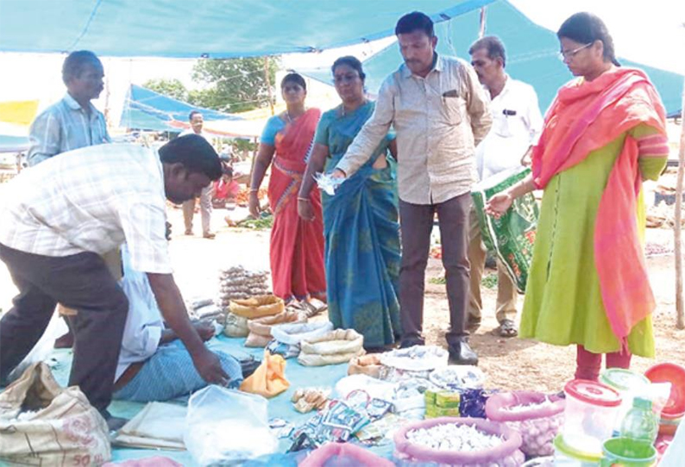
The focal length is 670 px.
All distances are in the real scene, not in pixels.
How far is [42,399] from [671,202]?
1308 cm

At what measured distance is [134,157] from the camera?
8.59 ft

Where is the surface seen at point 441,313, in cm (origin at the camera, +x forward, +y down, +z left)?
(541, 65, -80)

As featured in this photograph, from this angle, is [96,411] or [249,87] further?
[249,87]

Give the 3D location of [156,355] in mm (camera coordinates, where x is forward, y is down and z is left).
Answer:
(3104, 569, 866)

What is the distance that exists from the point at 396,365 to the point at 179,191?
1.33m

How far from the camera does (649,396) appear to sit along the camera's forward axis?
196 cm

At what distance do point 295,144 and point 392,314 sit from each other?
1.47 meters

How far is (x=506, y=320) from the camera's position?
460cm

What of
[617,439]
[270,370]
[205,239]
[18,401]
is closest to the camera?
[617,439]

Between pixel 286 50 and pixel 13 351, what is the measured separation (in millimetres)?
3622

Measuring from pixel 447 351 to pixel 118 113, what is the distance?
16.9 meters

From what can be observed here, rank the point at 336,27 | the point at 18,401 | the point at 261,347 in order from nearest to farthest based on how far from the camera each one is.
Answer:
the point at 18,401 < the point at 261,347 < the point at 336,27

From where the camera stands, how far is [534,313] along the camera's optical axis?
3.01 meters

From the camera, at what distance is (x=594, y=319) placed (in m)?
2.78

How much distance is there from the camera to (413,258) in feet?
12.2

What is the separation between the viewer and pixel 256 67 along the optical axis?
4291cm

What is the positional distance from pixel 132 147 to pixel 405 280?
1729mm

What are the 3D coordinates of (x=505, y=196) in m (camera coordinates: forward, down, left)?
(3.12, -0.17, -0.77)

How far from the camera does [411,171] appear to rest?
3.69 metres

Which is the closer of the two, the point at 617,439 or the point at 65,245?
the point at 617,439

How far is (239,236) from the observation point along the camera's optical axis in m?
10.7

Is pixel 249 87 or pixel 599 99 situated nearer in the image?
pixel 599 99
